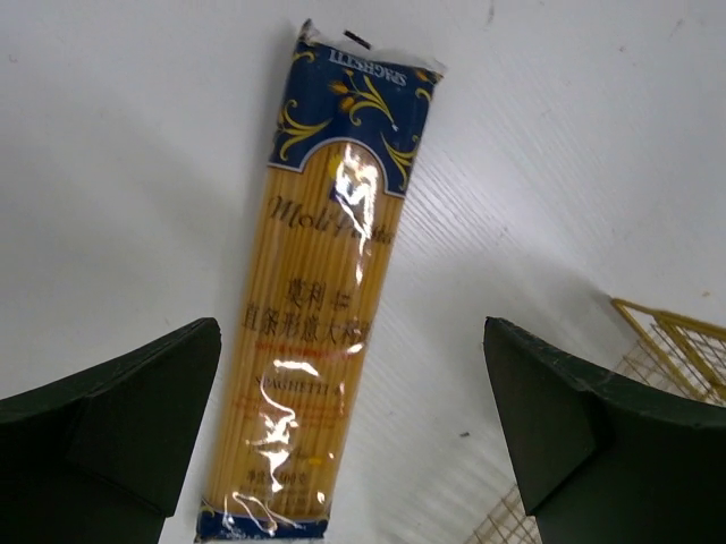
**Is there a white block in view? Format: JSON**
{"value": false}

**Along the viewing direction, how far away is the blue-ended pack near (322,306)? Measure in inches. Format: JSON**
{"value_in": 9.0}

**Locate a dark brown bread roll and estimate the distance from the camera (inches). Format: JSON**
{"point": null, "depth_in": null}

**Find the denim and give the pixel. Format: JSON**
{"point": null}

